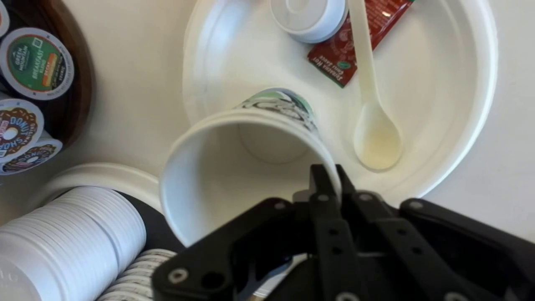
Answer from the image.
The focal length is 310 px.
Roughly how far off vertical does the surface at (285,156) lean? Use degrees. 82
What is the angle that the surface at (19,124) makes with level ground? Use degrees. 82
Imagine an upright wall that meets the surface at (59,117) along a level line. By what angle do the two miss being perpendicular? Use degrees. 85
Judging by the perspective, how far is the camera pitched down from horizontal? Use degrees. 65
